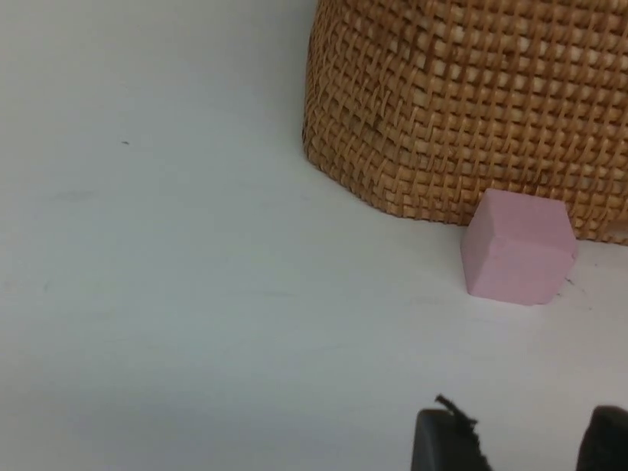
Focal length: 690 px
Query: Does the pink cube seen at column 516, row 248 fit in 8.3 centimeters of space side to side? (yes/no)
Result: yes
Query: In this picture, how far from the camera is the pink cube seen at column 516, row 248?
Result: Approximately 28.6 centimeters.
